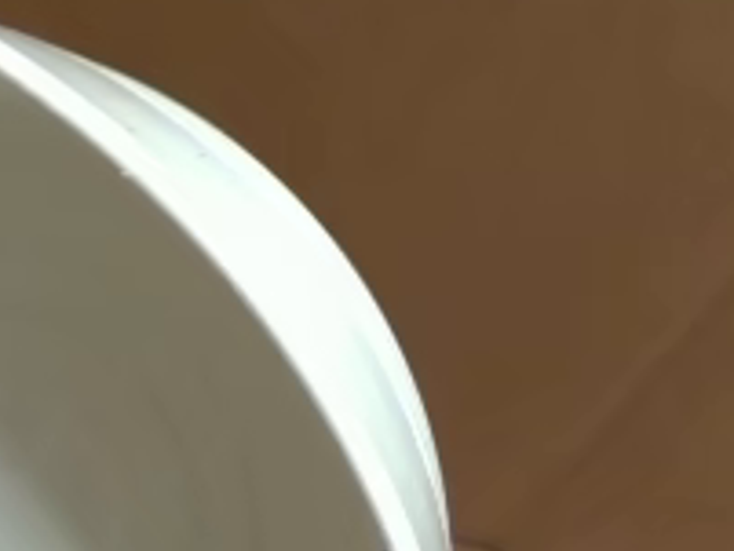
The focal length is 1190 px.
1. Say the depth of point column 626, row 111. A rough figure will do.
From the lens, point column 626, row 111 is about 34 cm away.
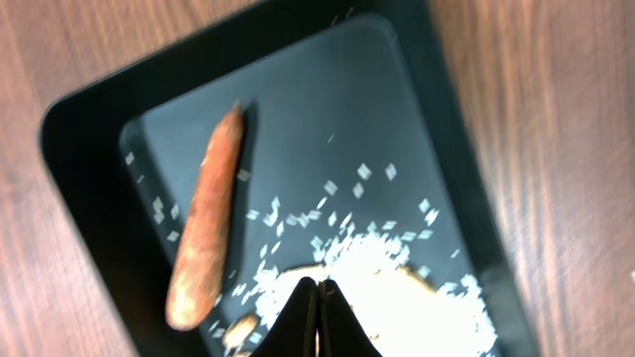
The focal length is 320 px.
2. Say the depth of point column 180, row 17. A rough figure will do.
From the lens, point column 180, row 17 is about 18 cm away.
